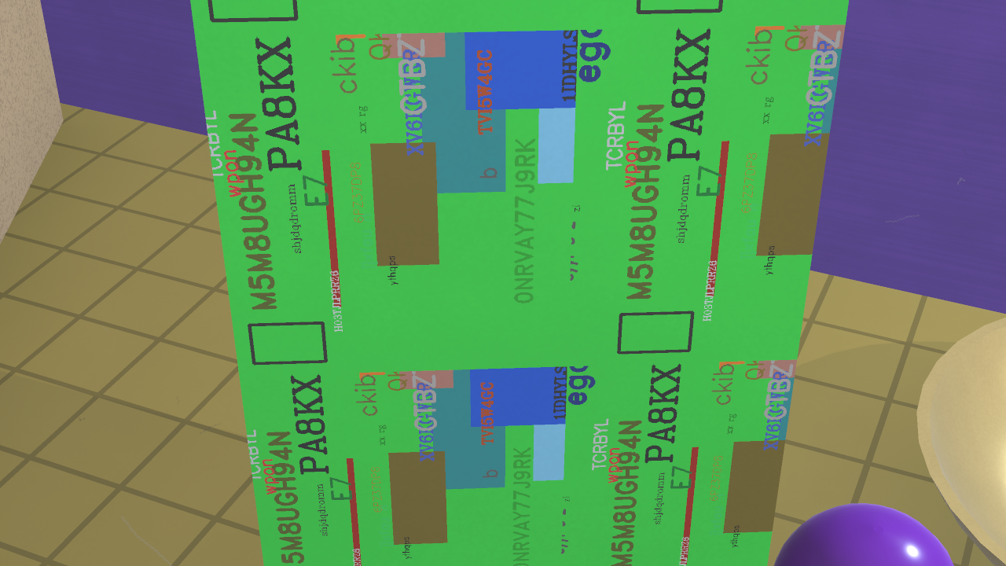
Along the camera's viewing axis, the point at x=325, y=213 is twenty-one centimetres out.
The range from the camera to the point at x=649, y=492 is twenty-five centimetres.
The point at x=296, y=310 has a depth from the camera of twenty-two centimetres.
Seen from the camera, the point at x=16, y=137 lies at a depth of forty-seven centimetres.
Between the point at x=357, y=273 and the point at x=14, y=4, the one closer to the camera is the point at x=357, y=273.
The straight-line distance between the point at x=16, y=137 and the point at x=325, y=213 is thirty centimetres.
